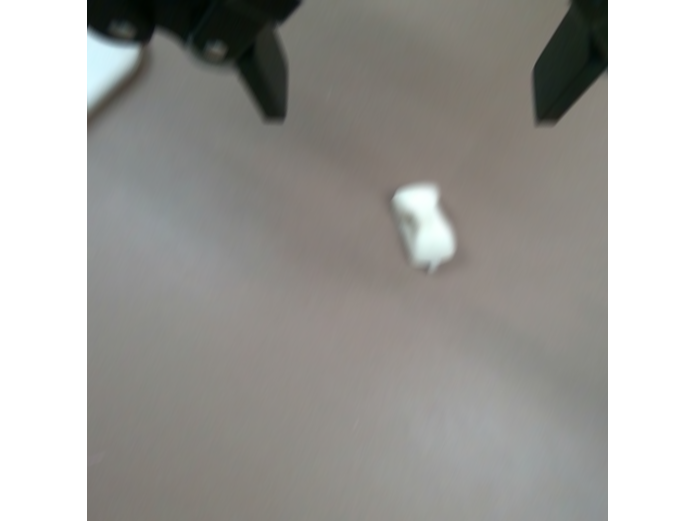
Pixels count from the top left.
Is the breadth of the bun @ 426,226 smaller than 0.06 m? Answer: yes
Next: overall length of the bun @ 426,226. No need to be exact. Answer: Roughly 0.07 m.
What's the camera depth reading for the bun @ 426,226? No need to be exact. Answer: The camera is 0.34 m from the bun @ 426,226.
